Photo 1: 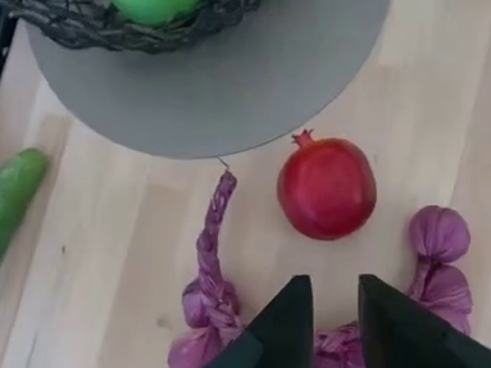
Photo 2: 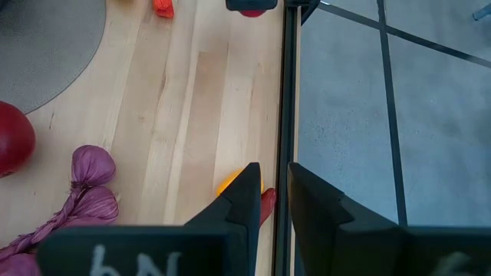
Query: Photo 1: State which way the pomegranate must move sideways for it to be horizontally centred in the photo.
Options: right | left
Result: left
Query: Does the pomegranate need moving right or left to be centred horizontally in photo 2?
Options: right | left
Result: right
